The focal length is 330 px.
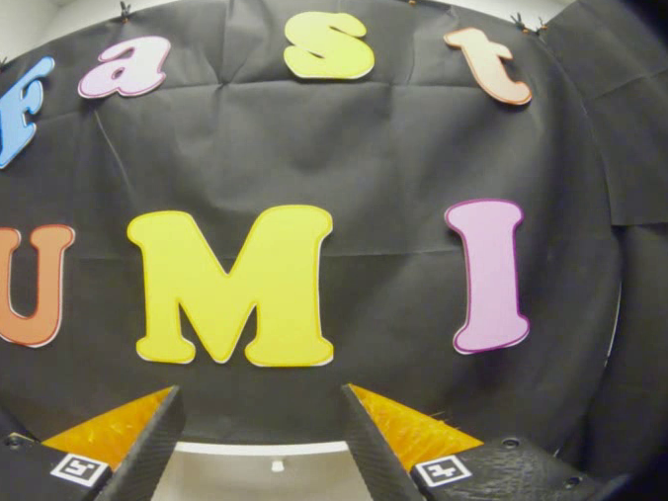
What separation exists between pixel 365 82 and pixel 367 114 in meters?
0.09

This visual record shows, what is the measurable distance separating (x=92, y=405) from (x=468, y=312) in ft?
2.42

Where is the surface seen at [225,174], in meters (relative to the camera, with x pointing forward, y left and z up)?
(0.492, 0.176, 0.147)

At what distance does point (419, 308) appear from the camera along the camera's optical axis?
509 mm

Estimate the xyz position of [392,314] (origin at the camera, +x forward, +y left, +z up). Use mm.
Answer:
(506, -100, -118)

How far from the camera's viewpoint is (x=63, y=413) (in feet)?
1.28

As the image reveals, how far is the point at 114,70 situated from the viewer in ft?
1.55

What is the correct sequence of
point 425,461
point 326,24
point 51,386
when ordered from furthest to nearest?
point 326,24, point 51,386, point 425,461

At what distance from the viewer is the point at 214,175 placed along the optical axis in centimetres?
48.8

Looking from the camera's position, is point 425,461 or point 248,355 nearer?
point 425,461

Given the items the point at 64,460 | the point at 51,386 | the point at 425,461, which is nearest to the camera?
the point at 64,460

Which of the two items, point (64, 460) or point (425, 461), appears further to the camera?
point (425, 461)

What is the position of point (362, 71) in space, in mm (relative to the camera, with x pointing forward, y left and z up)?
(542, -78, 405)

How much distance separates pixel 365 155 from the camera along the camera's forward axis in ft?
1.74

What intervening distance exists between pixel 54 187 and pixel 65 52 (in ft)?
1.66

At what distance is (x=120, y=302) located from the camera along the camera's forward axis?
445 millimetres

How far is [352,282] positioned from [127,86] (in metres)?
0.64

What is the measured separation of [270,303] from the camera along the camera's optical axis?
1.587 ft

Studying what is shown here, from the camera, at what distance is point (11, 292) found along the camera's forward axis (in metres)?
0.40

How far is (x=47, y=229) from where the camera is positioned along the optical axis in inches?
16.87

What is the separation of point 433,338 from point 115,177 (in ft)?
2.15

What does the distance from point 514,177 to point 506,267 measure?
7.75 inches

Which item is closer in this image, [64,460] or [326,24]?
[64,460]
